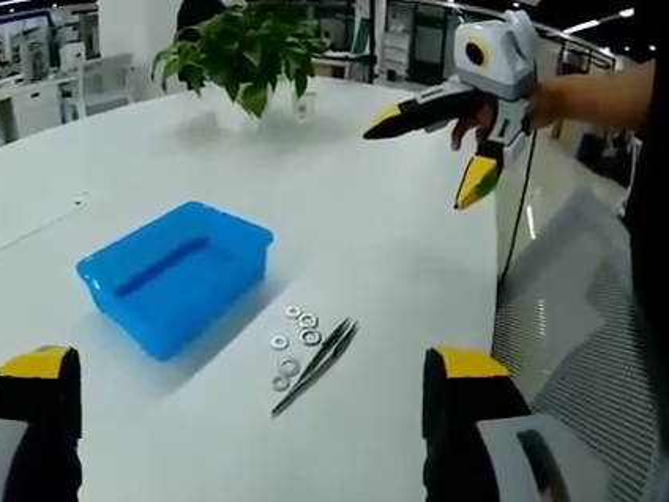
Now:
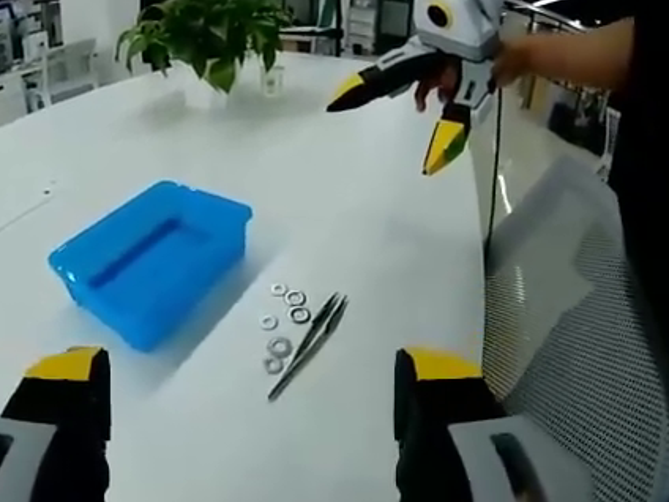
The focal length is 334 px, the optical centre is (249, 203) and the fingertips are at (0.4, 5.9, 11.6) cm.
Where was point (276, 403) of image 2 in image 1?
[279, 419]
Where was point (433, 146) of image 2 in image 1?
[465, 180]
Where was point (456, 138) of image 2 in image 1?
[488, 174]
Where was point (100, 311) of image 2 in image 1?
[122, 319]
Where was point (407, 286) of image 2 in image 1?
[420, 315]
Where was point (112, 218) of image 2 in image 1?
[141, 233]
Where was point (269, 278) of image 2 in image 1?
[284, 301]
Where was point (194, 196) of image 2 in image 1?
[221, 218]
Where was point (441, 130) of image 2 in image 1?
[474, 165]
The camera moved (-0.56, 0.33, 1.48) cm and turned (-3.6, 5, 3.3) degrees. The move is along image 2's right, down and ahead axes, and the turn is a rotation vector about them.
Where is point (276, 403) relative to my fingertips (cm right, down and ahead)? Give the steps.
Same point in image 1: (279, 419)
Lens distortion: too large to triangulate
Estimated depth: about 20.6 cm
Right of the camera: about 1.9 cm
Down from the camera: about 14.3 cm
From the fingertips = (right, down, depth) - fingertips = (1.9, 14.3, 20.6) - (0.4, 5.9, 11.6) = (1.5, 8.4, 9.0) cm
Between the fingers? no
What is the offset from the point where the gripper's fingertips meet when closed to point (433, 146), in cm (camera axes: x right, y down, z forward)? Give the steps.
Same point in image 1: (465, 180)
Lens distortion: too large to triangulate
Estimated depth: about 27.1 cm
Right of the camera: about 16.9 cm
Down from the camera: about -5.2 cm
From the fingertips = (right, down, depth) - fingertips = (16.9, -5.2, 27.1) - (0.4, 5.9, 11.6) = (16.5, -11.1, 15.5) cm
Between the fingers? no
